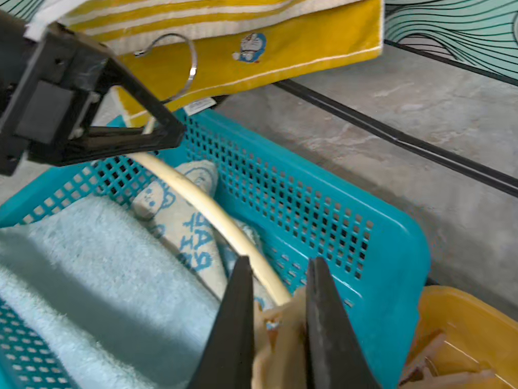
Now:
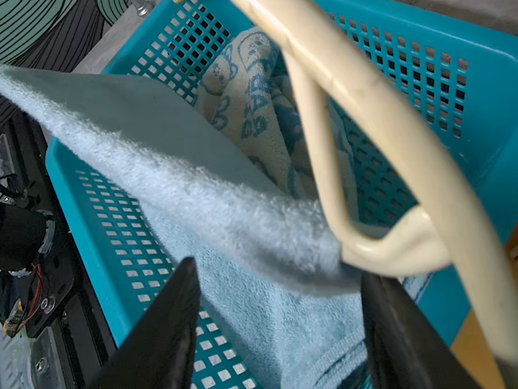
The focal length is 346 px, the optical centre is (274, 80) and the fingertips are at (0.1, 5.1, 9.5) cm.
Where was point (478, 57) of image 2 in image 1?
[380, 222]
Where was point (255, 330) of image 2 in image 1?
out of view
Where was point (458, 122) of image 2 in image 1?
[360, 267]
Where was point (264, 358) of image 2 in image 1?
out of view
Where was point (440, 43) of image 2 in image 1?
[355, 207]
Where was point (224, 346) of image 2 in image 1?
out of view
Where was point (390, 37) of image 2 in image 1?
[319, 195]
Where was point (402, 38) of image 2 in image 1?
[329, 198]
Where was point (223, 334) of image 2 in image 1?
out of view
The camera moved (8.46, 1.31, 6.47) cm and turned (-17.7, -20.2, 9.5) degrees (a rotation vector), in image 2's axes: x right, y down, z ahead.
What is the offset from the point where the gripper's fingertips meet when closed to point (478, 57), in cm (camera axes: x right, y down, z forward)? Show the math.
Same point in image 1: (380, 222)
Lens distortion: small
With the camera's turn undone = (380, 222) rotated by (17.7, 20.2, -9.5) degrees = (540, 91)
Parallax in x = 540 − 478 = 62 px
Pixels from centre = 540 − 274 = 266 px
Depth = (focal length × move right − pixels from centre × move ahead) / parallax = (346 × 8.46 − 266 × 6.47) / 62 = (2927.16 − 1721.02) / 62 = 1206.14 / 62 = 19.5 cm
Right of the camera = (x − centre x) × depth / focal length = (478 − 274) × 19.5 / 346 = 11.5 cm
Down from the camera = (y − centre y) × depth / focal length = (57 − 80) × 19.5 / 346 = -1.3 cm
Offset = (right, down, depth) − fingertips = (11.5, -1.3, 19.5) − (0.1, 5.1, 9.5) = (11.4, -6.4, 10.0) cm
Between the fingers? no
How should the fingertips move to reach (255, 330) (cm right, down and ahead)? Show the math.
Same point in image 1: out of view, so can't triangulate
Estimated depth ≈ 24.1 cm
Right of the camera ≈ -1.4 cm
Down from the camera ≈ 16.2 cm
Offset = (right, down, depth) − fingertips = (-1.4, 16.2, 24.1) − (0.1, 5.1, 9.5) = (-1.5, 11.1, 14.6) cm
Between the fingers? no
